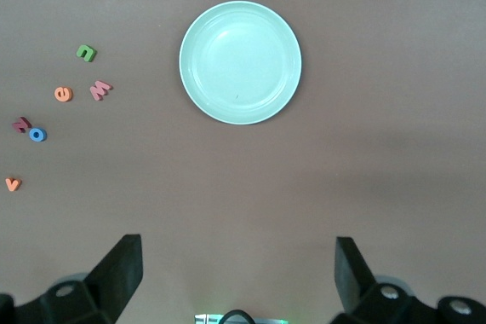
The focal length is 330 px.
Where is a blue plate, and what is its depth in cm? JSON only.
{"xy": [239, 50], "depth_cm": 55.0}
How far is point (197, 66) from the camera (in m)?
0.554
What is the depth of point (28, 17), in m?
0.548
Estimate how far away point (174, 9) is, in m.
0.542
